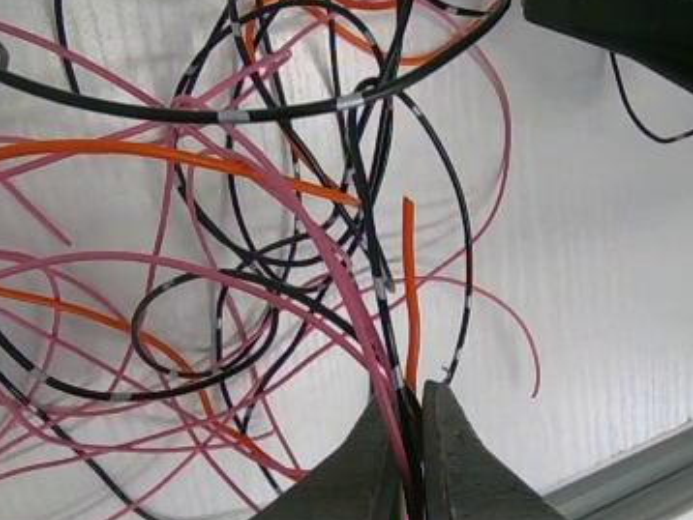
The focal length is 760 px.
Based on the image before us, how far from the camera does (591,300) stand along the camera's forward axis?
0.253 m

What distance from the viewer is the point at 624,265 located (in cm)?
25.6

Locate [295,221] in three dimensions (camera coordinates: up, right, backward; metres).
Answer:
(0.010, -0.014, -0.202)

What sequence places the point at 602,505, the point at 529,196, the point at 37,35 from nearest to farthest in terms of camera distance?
the point at 37,35
the point at 529,196
the point at 602,505

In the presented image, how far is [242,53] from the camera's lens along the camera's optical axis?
188mm

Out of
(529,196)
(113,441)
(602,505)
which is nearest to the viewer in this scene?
(113,441)

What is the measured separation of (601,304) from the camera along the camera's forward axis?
0.838 ft

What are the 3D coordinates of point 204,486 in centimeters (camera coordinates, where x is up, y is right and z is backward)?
(-6.2, -4.0, -20.6)

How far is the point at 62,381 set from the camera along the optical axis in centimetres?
18.5

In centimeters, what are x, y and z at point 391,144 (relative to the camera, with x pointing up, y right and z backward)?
(3.1, 1.1, -21.0)

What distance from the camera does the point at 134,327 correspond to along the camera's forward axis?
0.188 metres

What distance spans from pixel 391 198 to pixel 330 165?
2.1cm

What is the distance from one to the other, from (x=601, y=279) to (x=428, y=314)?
68 mm

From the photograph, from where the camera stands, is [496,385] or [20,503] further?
[496,385]

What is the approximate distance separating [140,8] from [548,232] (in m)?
0.135

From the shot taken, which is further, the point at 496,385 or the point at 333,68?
the point at 496,385

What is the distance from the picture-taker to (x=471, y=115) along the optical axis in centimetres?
21.9

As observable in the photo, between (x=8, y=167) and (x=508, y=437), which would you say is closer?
(x=8, y=167)

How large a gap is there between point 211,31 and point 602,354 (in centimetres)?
16.8

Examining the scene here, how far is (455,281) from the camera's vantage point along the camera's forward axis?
0.748ft

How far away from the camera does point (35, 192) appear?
175 mm

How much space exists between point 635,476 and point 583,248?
104 millimetres
